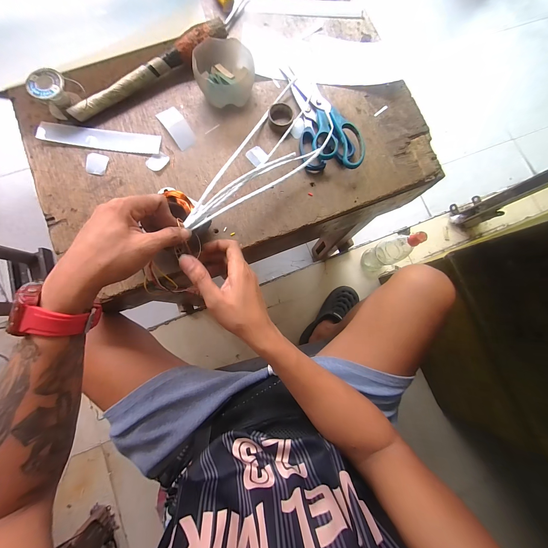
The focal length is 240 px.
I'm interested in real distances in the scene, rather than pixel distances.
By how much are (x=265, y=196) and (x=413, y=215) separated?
1.013 meters

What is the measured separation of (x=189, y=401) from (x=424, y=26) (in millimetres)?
2247

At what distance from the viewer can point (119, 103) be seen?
0.390 m

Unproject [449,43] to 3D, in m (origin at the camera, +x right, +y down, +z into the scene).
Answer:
(1.061, -1.394, 1.436)

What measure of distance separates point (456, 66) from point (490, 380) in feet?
6.013

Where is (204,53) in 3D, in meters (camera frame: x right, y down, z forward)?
(-0.109, -0.346, 0.374)

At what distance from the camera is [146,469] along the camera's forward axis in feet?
1.259

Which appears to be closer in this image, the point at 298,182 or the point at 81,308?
the point at 81,308

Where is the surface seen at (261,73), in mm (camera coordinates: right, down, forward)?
(-23, -351, 417)

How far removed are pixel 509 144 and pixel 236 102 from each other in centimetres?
158.5

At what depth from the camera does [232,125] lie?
399 mm

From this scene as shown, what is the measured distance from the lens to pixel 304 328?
0.821 m

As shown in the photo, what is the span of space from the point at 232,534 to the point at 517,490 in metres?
0.942

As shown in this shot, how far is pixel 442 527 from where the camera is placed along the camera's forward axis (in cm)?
21.7

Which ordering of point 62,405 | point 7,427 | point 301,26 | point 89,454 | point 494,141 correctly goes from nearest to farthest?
point 7,427 → point 62,405 → point 301,26 → point 89,454 → point 494,141

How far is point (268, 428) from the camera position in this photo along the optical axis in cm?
36.3

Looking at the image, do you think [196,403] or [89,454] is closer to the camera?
[196,403]

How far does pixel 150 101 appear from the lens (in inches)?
15.67

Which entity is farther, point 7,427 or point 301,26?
point 301,26

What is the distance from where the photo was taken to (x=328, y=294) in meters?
0.845

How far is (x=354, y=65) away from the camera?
436 mm

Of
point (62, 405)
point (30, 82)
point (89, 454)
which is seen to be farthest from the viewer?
point (89, 454)

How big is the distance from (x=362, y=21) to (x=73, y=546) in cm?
133.6
